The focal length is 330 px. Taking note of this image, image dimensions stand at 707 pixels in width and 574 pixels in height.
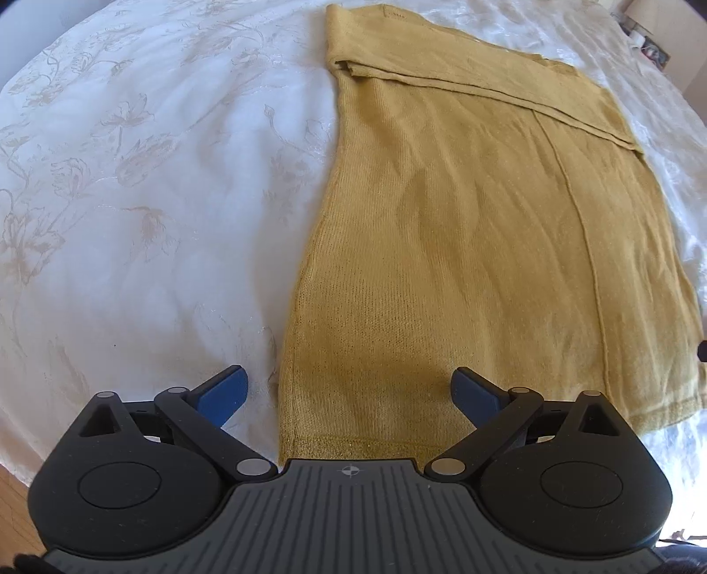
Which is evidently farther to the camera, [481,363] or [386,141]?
[386,141]

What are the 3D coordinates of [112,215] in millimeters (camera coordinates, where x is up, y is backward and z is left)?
(49, -160, 148)

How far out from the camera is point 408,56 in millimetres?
264

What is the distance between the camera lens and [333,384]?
14.9cm

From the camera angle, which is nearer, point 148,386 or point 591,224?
point 148,386

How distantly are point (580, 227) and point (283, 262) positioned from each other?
0.220 metres

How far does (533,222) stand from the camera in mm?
203

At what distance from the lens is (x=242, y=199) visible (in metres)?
0.185

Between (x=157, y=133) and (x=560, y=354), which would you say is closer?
(x=560, y=354)

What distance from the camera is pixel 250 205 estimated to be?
0.184 metres

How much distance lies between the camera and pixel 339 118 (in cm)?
22.3

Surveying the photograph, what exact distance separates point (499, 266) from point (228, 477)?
18.2 centimetres

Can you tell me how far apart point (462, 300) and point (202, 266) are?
141 mm

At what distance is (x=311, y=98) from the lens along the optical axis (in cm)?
22.8

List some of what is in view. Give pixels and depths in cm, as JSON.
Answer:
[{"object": "mustard-yellow knit sweater", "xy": [464, 230], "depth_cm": 19.3}, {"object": "white bedspread", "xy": [133, 186], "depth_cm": 17.5}]

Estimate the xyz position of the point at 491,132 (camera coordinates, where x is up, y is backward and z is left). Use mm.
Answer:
(137, -234, -119)

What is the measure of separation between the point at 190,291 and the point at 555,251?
23.1 cm

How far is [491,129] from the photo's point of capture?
9.26 inches
